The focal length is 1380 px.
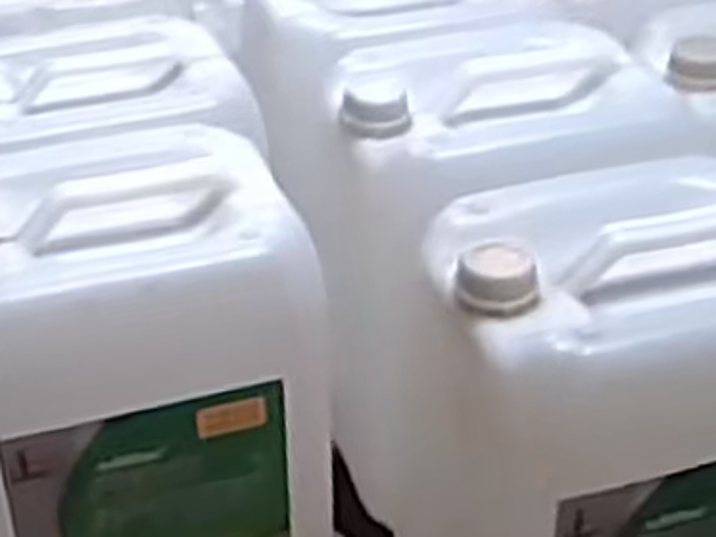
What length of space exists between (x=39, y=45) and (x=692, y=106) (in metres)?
0.547

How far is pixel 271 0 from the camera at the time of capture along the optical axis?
128.7 cm

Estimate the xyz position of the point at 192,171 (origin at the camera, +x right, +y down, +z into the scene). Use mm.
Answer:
(-117, -69, 972)

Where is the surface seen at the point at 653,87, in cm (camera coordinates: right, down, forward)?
(24.4, -15.0, 116.0)

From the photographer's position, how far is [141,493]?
955 mm

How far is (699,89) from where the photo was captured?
1.158 m

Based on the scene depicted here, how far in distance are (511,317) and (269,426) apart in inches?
8.43

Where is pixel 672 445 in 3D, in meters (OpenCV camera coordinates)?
(0.211, 0.119, 0.933)

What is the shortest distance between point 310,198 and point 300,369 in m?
0.338

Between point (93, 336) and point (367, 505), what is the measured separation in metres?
0.409

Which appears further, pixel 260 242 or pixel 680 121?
pixel 680 121

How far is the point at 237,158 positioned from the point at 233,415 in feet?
0.627

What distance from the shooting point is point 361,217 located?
42.92 inches

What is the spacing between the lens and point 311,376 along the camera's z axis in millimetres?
998

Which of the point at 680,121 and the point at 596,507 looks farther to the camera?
the point at 680,121

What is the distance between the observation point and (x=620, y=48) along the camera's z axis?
4.006ft

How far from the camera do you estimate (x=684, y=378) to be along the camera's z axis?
93.6 centimetres

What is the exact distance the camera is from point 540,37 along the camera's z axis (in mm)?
1166

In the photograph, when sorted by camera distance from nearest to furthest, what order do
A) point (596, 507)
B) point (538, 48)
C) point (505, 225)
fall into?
point (596, 507) < point (505, 225) < point (538, 48)

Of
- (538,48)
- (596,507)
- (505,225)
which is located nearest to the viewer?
(596,507)

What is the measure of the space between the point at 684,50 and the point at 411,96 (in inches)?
9.54

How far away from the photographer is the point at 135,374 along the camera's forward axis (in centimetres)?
92.9

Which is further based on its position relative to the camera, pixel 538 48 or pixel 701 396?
pixel 538 48
